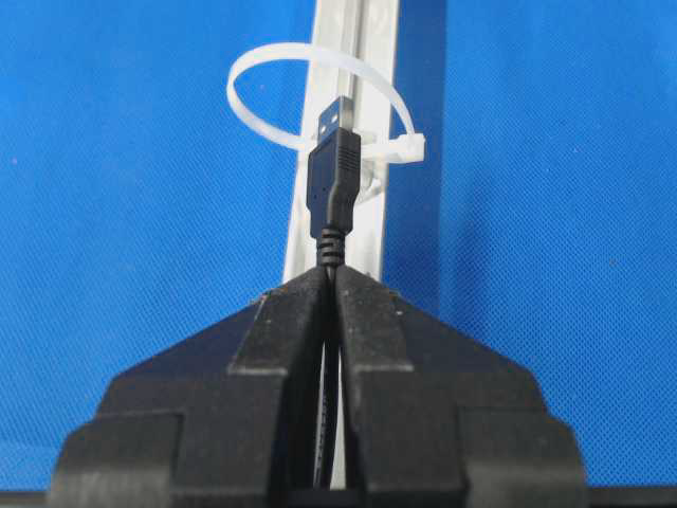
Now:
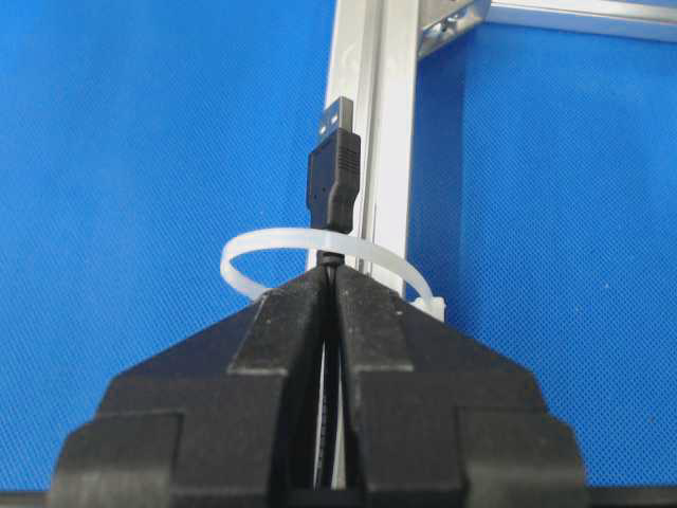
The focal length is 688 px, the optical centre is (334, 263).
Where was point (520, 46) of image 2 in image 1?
out of view
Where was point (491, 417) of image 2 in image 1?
on the gripper
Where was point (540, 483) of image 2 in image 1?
on the gripper
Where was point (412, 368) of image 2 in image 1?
on the gripper
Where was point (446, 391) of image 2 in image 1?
on the gripper
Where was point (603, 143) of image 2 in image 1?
[573, 32]
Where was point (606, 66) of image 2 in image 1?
out of view
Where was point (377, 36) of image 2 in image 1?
out of view
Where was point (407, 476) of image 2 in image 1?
on the gripper
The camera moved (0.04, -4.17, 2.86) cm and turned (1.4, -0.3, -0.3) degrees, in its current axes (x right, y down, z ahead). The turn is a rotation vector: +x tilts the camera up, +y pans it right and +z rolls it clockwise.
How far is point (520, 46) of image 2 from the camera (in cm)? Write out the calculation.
In image 1: out of view, so can't triangulate
Estimated depth ≈ 26.5 cm
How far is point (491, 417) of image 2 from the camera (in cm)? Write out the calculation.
In image 1: it moves with the camera, so can't triangulate
Estimated depth ≈ 8.1 cm
